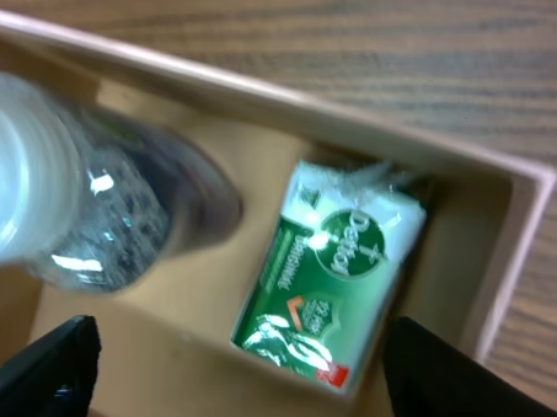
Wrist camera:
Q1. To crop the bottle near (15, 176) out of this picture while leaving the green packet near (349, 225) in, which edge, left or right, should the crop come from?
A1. left

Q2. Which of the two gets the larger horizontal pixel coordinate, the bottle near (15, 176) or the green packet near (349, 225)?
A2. the green packet

